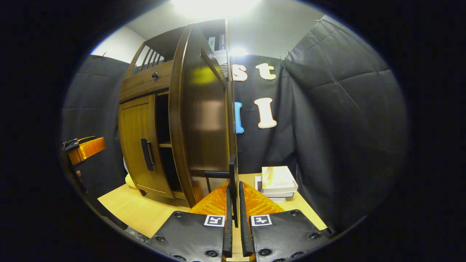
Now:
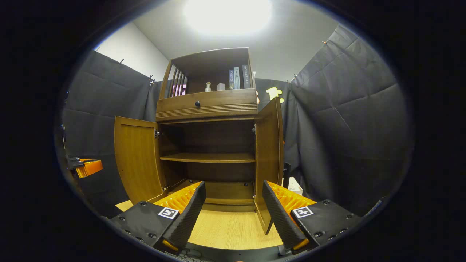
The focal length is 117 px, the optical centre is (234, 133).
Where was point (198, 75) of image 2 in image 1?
[171, 51]
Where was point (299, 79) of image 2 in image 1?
[293, 54]
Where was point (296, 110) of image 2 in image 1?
[291, 87]
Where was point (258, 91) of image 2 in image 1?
[246, 66]
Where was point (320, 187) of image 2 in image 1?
[319, 179]
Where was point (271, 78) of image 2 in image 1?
[262, 54]
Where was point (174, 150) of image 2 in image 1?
hidden
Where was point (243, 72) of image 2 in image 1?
[220, 40]
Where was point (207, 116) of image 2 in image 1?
[164, 87]
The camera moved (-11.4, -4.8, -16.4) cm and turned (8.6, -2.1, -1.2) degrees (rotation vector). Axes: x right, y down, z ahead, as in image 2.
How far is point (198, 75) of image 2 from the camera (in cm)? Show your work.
Same point in image 1: (171, 51)
Lens distortion: too large to triangulate
Estimated depth: about 91.8 cm
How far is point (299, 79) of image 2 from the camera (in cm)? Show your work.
Same point in image 1: (293, 54)
Lens distortion: too large to triangulate
Estimated depth: about 103.9 cm
